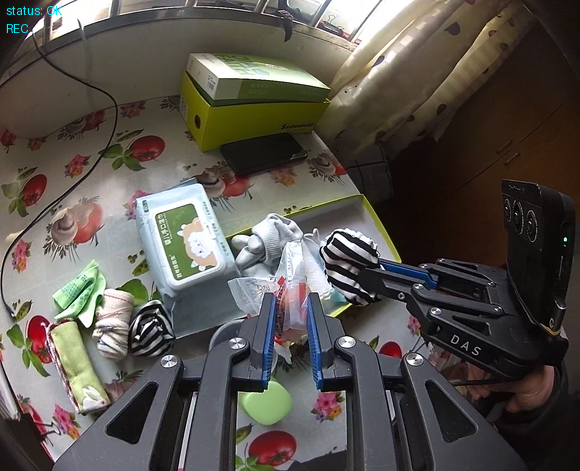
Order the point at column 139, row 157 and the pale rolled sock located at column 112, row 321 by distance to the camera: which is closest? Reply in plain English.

Out of the point at column 139, row 157 and the pale rolled sock located at column 112, row 321, closest to the camera is the pale rolled sock located at column 112, row 321.

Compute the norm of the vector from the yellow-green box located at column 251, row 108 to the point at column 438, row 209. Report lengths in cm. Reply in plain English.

The distance from the yellow-green box located at column 251, row 108 to the point at column 438, row 209 is 93.7 cm.

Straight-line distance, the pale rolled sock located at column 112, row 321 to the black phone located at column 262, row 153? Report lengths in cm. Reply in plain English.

The straight-line distance between the pale rolled sock located at column 112, row 321 and the black phone located at column 262, row 153 is 35.5 cm.

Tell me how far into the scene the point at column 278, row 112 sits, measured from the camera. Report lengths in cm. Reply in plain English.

The camera sees the point at column 278, row 112 at a depth of 36.1 cm.

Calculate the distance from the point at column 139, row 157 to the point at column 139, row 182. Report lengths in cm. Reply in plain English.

A string stretched from the point at column 139, row 157 to the point at column 139, row 182 would measure 5.7 cm.

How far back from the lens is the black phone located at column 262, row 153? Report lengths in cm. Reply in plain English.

Relative to the camera, the black phone located at column 262, row 153 sits at a depth of 38.4 cm.

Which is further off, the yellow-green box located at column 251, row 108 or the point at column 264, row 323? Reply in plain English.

Looking at the yellow-green box located at column 251, row 108 and the point at column 264, row 323, the one further back is the yellow-green box located at column 251, row 108.

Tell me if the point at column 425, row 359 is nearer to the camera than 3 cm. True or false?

False.

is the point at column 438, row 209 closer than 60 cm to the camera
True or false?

False.

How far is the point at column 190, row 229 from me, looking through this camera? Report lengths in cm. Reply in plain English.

The point at column 190, row 229 appears at a camera distance of 22.2 cm.

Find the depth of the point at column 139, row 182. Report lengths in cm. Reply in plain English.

Along the camera's viewing axis, the point at column 139, row 182 is 28.0 cm out.

